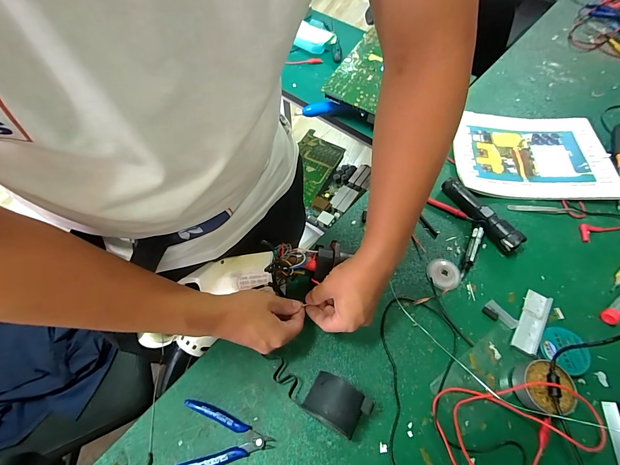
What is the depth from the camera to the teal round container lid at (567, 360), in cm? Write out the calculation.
Edges: (543, 332), (590, 365)
Physical span parallel to the image plane ≈ 7.9 cm
Span in pixels = √((590 − 543)² + (365 − 332)²) = 57 px
Focal length ≈ 310 px
Distance = focal length × physical span / span in pixels = 310 × 7.9 / 57 = 43.0 cm
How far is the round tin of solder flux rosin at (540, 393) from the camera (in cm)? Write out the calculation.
Edges: (512, 385), (575, 385)
Physical span parallel to the image plane ≈ 8.1 cm
Span in pixels = 575 − 512 = 63 px
Distance = focal length × physical span / span in pixels = 310 × 8.1 / 63 = 39.9 cm
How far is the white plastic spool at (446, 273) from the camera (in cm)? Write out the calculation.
Edges: (427, 275), (461, 275)
Physical span parallel to the image plane ≈ 5.5 cm
Span in pixels = 461 − 427 = 34 px
Distance = focal length × physical span / span in pixels = 310 × 5.5 / 34 = 50.1 cm
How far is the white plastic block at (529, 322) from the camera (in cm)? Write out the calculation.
Edges: (540, 294), (522, 351)
Physical span parallel to the image plane ≈ 8.7 cm
Span in pixels = √((540 − 522)² + (351 − 294)²) = 60 px
Distance = focal length × physical span / span in pixels = 310 × 8.7 / 60 = 45.0 cm
